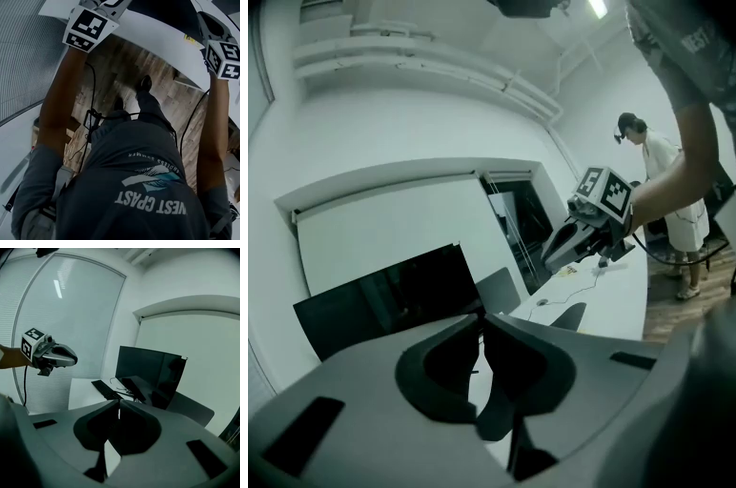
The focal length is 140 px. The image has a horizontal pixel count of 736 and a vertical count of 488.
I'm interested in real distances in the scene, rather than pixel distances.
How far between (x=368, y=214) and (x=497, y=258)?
83.3cm

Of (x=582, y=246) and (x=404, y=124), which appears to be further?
(x=404, y=124)

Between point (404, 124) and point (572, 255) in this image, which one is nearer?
point (572, 255)

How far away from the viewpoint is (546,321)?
54.5cm

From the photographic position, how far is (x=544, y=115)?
1806mm

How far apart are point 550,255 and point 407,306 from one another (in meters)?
0.424

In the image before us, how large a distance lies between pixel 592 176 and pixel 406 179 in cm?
93.4

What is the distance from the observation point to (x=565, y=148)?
78.84 inches

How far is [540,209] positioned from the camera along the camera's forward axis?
162.0 centimetres

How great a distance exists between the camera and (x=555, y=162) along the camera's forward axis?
1711mm

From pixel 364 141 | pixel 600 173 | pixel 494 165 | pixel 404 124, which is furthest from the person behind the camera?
pixel 494 165

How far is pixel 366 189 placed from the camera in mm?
624

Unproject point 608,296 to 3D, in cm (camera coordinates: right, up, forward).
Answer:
(48.2, -21.6, 48.5)

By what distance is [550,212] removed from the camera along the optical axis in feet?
5.131

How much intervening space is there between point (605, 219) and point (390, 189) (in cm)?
95.5

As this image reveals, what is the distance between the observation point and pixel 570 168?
79.09 inches

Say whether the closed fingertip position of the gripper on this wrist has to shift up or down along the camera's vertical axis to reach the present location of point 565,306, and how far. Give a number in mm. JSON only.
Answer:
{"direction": "down", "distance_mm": 226}

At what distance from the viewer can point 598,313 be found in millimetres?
436

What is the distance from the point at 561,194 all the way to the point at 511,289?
1233 millimetres

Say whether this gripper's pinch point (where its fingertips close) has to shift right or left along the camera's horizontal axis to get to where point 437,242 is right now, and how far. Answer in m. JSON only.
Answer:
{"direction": "left", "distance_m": 0.311}

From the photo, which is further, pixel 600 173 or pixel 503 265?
pixel 503 265

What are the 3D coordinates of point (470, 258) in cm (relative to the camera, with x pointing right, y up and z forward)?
(-13.3, -9.2, 88.4)

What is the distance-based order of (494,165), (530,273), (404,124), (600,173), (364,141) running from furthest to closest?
1. (530,273)
2. (494,165)
3. (404,124)
4. (364,141)
5. (600,173)

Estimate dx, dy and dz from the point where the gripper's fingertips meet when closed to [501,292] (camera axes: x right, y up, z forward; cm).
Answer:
(5.1, -19.3, 60.4)

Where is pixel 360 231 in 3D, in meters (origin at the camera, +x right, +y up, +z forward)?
(-0.673, 0.067, 0.570)

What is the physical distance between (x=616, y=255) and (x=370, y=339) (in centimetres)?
64.7

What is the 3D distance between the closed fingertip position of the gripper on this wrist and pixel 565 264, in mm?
167
